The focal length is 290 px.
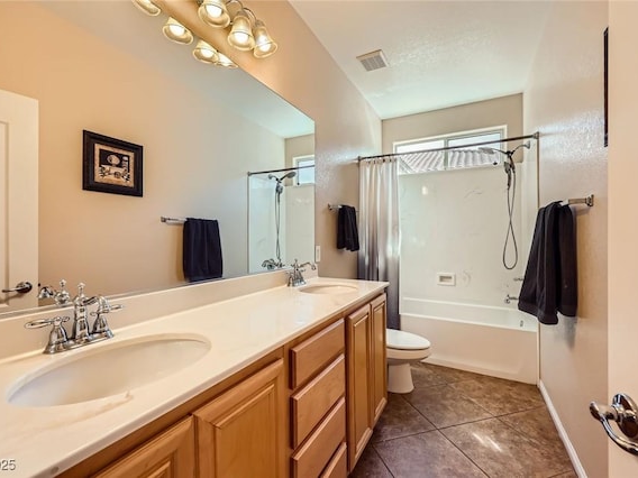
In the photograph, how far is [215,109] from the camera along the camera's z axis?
1.37m

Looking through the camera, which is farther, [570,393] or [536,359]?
[536,359]

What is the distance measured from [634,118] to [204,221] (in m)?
1.33

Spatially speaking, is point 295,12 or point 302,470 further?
point 295,12

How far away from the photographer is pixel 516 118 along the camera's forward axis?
3.12 meters

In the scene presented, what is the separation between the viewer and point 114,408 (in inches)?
20.1

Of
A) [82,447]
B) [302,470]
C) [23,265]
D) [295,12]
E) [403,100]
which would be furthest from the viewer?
[403,100]

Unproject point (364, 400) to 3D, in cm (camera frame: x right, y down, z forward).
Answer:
(24, 87, 158)

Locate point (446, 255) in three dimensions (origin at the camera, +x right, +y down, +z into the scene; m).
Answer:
(1.48, 0.19, 3.42)

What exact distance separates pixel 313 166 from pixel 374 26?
1078 mm

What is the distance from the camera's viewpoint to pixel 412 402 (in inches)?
86.0

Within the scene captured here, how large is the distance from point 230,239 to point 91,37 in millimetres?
905

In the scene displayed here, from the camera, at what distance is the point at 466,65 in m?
2.58

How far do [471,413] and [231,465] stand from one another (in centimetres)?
196

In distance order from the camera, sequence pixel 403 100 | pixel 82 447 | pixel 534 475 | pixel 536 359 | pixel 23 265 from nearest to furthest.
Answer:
pixel 82 447 → pixel 23 265 → pixel 534 475 → pixel 536 359 → pixel 403 100

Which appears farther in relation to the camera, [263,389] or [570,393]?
[570,393]

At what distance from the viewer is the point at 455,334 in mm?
2757

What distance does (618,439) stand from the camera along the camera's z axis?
19.3 inches

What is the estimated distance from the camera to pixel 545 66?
6.88 ft

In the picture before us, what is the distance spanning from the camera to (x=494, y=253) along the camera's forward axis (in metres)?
3.18

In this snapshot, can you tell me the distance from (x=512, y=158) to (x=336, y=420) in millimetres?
3136

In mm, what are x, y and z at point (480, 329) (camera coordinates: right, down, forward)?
(1443, 811, 2650)

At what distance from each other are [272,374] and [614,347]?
778 millimetres
